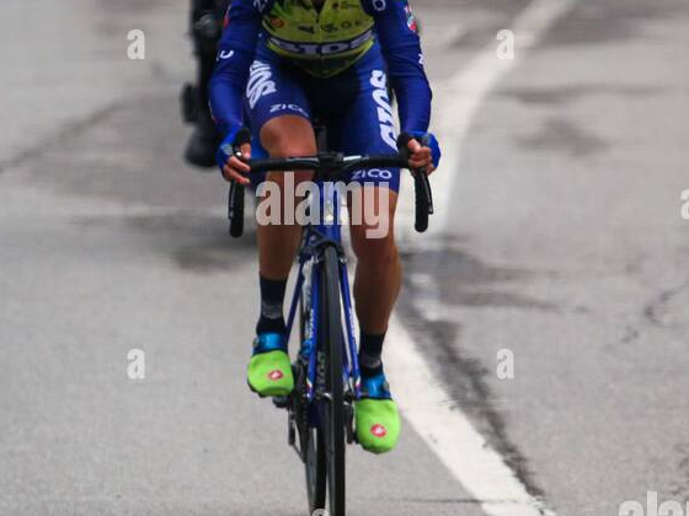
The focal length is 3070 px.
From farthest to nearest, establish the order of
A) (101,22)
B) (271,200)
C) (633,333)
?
(101,22) → (633,333) → (271,200)

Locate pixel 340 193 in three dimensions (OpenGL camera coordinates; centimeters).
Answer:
(-1, 19, -893)

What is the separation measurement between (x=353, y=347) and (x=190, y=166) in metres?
6.45

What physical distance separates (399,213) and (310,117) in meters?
5.23

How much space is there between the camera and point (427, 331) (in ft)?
38.9

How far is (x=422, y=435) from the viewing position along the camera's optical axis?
33.7 ft

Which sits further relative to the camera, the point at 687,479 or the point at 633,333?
the point at 633,333

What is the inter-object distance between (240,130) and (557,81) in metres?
8.93

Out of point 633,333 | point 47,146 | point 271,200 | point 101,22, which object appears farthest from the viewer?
point 101,22

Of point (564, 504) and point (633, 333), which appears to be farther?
point (633, 333)

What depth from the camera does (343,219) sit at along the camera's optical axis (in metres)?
9.01

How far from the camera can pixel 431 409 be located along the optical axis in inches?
417

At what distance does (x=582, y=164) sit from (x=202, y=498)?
20.2 ft

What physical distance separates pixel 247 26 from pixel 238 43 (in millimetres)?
60

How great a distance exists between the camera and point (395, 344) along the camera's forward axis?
38.1ft

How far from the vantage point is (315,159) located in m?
8.66

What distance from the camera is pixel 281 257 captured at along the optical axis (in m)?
9.02

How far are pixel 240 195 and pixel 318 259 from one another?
43 centimetres

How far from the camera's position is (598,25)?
63.2 ft

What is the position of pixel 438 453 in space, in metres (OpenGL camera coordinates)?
(0.31, -0.64, -10.02)

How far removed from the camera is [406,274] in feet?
42.5

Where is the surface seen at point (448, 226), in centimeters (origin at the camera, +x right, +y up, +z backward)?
(47, 14, -1387)
